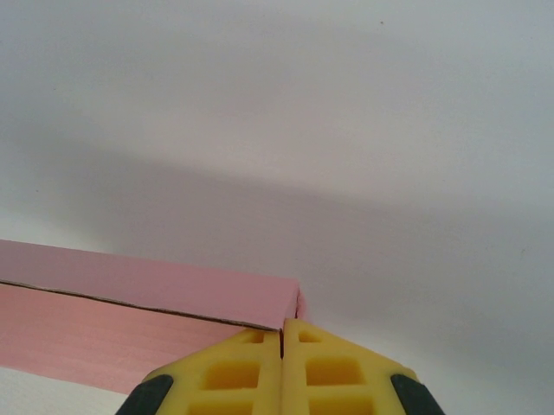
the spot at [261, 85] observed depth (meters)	0.267
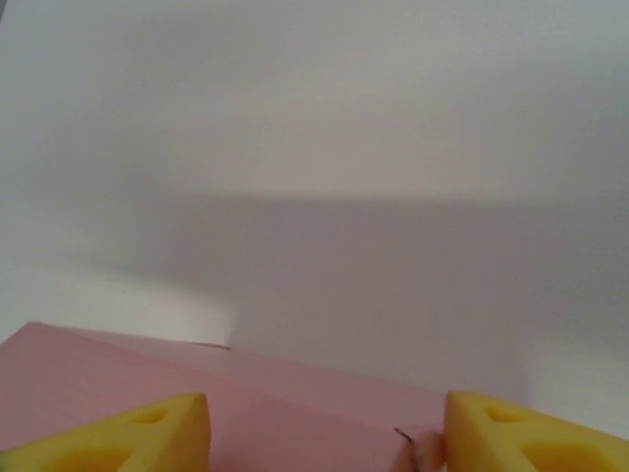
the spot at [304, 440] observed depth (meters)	0.100
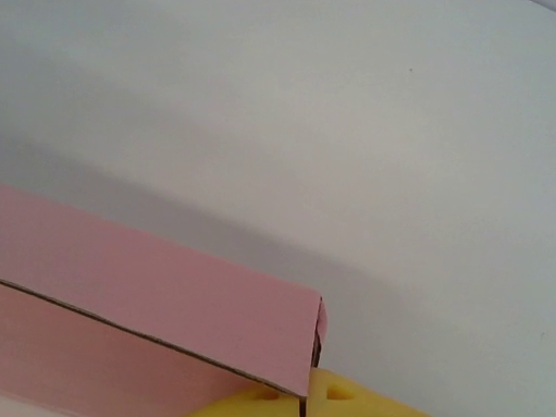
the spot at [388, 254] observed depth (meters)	0.230
